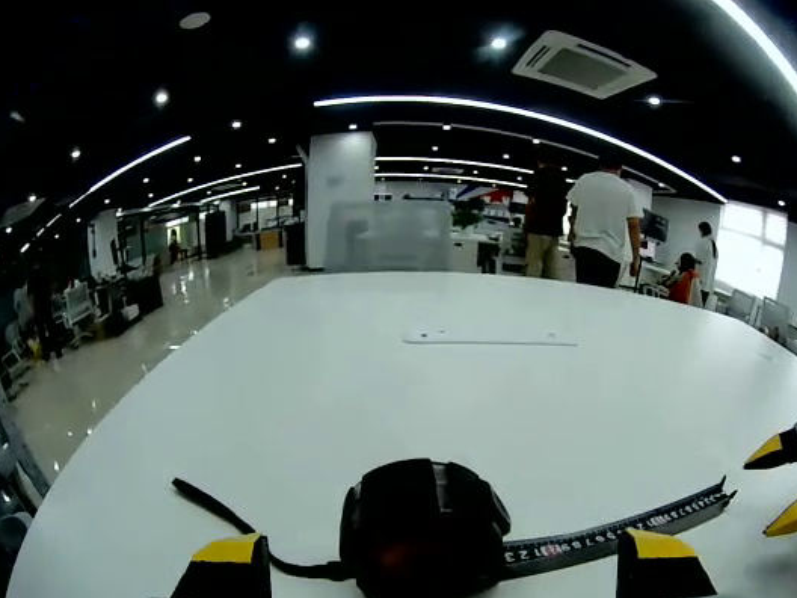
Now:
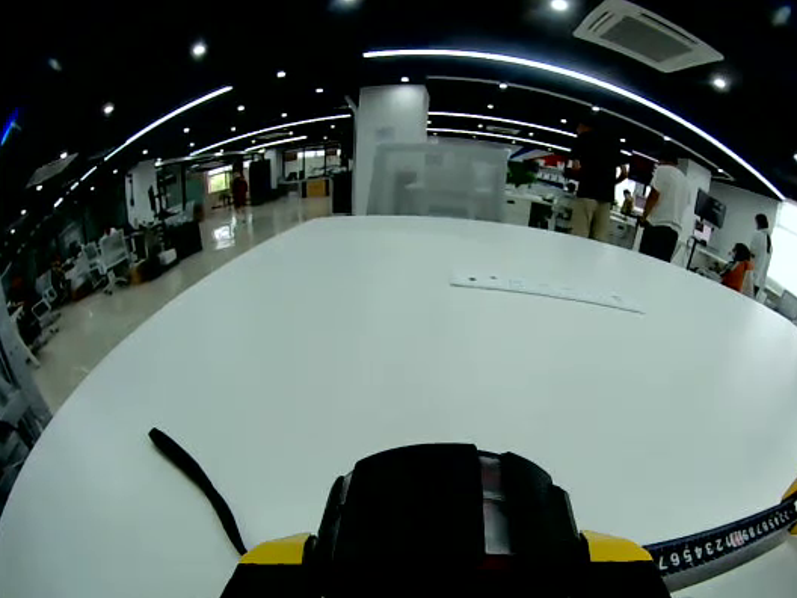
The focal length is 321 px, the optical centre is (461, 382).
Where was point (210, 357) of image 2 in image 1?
[210, 416]
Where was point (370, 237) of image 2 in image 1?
[326, 299]
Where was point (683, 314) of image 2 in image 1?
[617, 339]
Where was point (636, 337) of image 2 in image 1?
[569, 368]
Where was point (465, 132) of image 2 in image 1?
[412, 175]
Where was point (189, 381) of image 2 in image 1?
[196, 437]
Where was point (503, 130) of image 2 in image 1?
[448, 170]
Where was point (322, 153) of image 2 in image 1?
[274, 203]
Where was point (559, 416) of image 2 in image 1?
[500, 441]
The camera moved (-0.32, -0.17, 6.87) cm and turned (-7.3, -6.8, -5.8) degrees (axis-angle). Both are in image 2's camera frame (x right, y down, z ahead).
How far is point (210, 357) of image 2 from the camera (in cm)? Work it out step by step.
Same point in image 1: (210, 416)
Lens distortion: too large to triangulate
Depth ≈ 23.8 cm
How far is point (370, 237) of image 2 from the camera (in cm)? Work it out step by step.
Same point in image 1: (326, 299)
Lens distortion: too large to triangulate
Depth ≈ 58.6 cm
